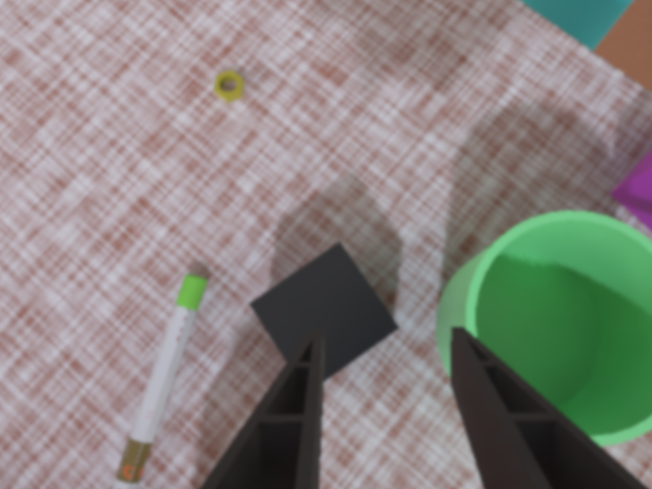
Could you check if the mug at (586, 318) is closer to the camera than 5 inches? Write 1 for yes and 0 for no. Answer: 0
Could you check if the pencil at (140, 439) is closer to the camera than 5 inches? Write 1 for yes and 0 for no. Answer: 0
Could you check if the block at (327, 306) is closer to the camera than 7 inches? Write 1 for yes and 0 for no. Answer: 0
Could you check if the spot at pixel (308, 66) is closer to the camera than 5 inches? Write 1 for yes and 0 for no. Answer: 0
